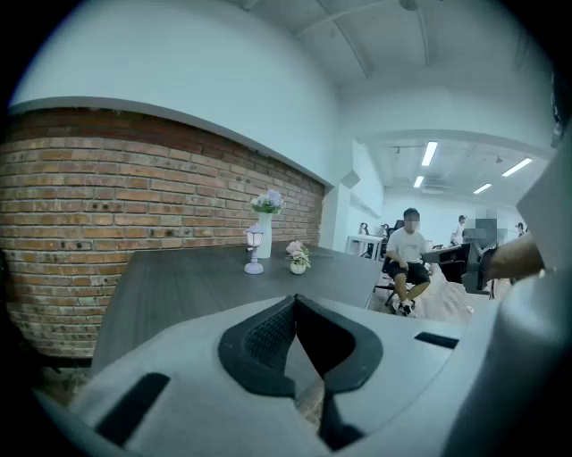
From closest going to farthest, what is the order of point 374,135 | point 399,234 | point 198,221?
point 198,221 < point 374,135 < point 399,234

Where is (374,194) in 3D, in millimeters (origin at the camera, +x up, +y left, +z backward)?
(1000, -2421, -3403)

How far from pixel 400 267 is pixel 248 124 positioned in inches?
77.53

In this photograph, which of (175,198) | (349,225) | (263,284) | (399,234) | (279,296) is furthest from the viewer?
(349,225)

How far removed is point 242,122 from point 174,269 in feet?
2.67

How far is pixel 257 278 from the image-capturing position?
1.482 ft

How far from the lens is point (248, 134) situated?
680 millimetres

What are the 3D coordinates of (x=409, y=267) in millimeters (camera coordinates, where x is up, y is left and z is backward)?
(-443, -1391, -1228)

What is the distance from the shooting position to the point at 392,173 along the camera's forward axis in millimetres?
3637

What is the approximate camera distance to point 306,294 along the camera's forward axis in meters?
0.38

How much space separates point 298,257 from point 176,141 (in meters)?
0.84

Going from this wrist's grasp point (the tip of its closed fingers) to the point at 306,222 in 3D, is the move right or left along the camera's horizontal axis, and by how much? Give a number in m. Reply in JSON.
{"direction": "right", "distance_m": 0.169}

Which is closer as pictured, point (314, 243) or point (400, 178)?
point (314, 243)

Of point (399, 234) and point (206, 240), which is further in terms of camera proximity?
point (399, 234)

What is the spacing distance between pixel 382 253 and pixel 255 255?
320.2 centimetres

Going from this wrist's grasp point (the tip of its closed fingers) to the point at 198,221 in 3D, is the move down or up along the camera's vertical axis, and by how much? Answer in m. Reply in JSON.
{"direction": "up", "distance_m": 0.095}

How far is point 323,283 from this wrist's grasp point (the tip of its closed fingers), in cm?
40.3

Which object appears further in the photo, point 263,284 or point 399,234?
point 399,234

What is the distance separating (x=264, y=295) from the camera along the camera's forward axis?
357 mm

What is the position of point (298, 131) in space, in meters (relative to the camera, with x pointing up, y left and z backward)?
(0.804, -0.070, -0.967)

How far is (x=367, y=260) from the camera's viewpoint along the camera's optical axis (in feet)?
2.71

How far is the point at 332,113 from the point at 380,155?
8.122 ft

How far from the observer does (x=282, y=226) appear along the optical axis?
1180 mm

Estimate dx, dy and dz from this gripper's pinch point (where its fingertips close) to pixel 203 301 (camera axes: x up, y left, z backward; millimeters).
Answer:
(-127, 223, -171)

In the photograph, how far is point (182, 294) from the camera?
284 mm

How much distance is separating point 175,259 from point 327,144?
1.64m

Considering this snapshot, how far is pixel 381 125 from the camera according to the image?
1.18 metres
